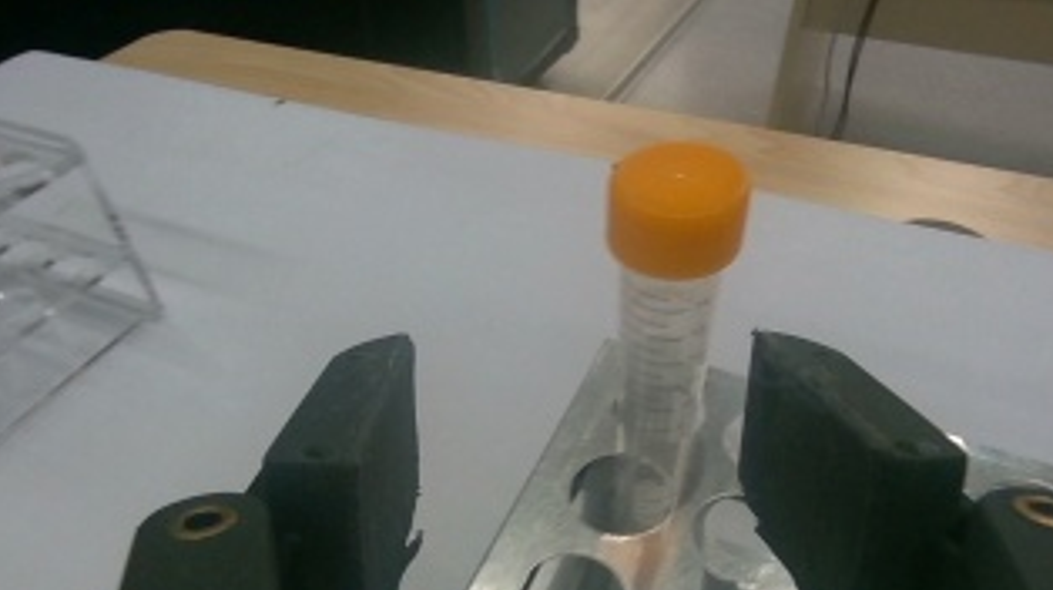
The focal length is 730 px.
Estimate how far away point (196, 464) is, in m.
0.236
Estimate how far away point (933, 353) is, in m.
0.258
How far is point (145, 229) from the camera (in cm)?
32.6
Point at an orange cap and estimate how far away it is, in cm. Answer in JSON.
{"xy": [679, 186], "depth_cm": 10.5}
